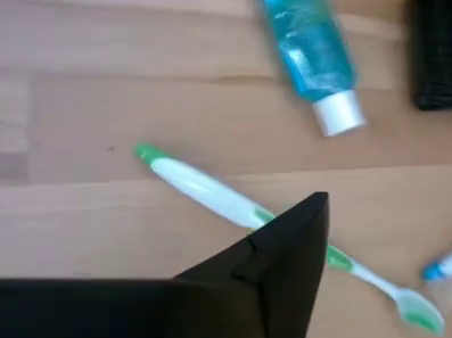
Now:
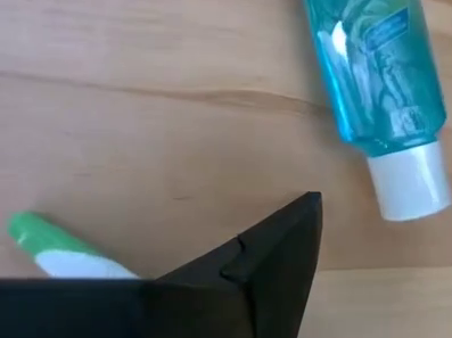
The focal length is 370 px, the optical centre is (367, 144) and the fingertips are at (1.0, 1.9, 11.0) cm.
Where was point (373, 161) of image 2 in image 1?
[315, 104]
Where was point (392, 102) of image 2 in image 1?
[323, 71]
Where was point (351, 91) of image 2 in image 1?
[300, 67]
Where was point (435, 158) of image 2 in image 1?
[350, 98]
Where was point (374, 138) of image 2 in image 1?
[316, 90]
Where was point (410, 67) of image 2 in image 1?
[330, 52]
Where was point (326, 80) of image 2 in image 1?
[286, 64]
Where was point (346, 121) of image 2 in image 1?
[299, 83]
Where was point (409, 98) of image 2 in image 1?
[331, 67]
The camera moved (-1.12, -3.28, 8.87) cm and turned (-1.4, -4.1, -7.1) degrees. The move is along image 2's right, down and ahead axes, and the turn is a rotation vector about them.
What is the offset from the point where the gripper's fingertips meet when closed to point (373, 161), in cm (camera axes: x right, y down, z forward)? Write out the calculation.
Same point in image 1: (315, 104)
Lens distortion: small
Corrected for the turn = (315, 104) rotated by (1.4, 4.1, 7.1) degrees = (347, 91)
Parallax in y = 91 - 161 = -70 px
Pixels from centre = 91 - 144 = -53 px
Depth = (focal length * move down - pixels from centre * move ahead) / parallax = (370 * (-3.28) - (-53) * 8.87) / (-70) = (-1213.6 - (-470.11)) / (-70) = -743.49 / (-70) = 10.6 cm
Right of the camera = (x - centre x) * depth / focal length = (373 - 367) * 10.6 / 370 = 0.2 cm
Down from the camera = (y - centre y) * depth / focal length = (161 - 144) * 10.6 / 370 = 0.5 cm
Offset = (right, down, depth) - fingertips = (0.2, 0.5, 10.6) - (1.0, 1.9, 11.0) = (-0.8, -1.4, -0.4) cm
Between the fingers? maybe
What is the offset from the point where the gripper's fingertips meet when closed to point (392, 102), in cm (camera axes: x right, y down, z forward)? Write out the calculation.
Same point in image 1: (323, 71)
Lens distortion: small
Corrected for the turn = (323, 71) rotated by (1.4, 4.1, 7.1) degrees = (359, 59)
Parallax in y = 59 - 102 = -43 px
Pixels from centre = 59 - 144 = -85 px
Depth = (focal length * move down - pixels from centre * move ahead) / parallax = (370 * (-3.28) - (-85) * 8.87) / (-43) = (-1213.6 - (-753.95)) / (-43) = -459.65 / (-43) = 10.7 cm
Right of the camera = (x - centre x) * depth / focal length = (392 - 367) * 10.7 / 370 = 0.7 cm
Down from the camera = (y - centre y) * depth / focal length = (102 - 144) * 10.7 / 370 = -1.2 cm
Offset = (right, down, depth) - fingertips = (0.7, -1.2, 10.7) - (1.0, 1.9, 11.0) = (-0.3, -3.1, -0.3) cm
Between the fingers? no
